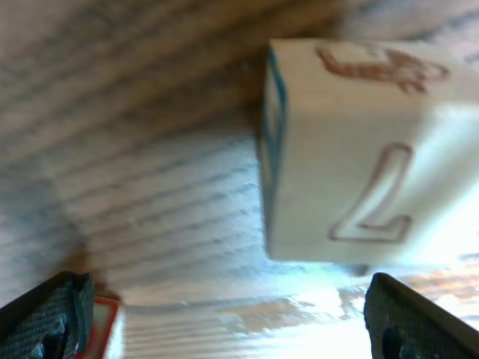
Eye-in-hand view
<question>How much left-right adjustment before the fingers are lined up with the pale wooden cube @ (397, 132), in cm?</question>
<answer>right: 2.3</answer>
